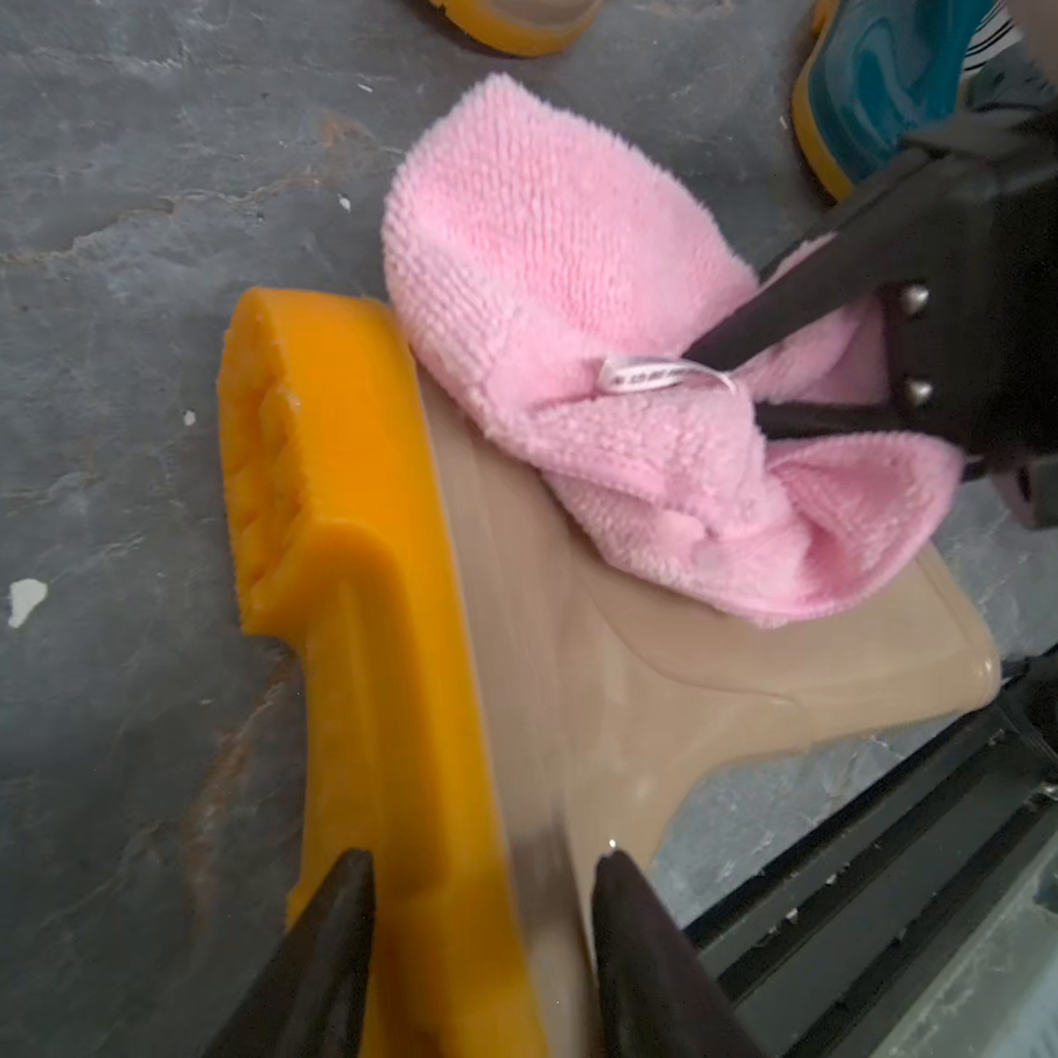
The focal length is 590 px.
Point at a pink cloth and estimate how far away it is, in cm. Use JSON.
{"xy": [559, 258], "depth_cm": 14.5}
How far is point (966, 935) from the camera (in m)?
0.235
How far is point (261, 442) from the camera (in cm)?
12.3
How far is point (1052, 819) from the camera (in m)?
0.281
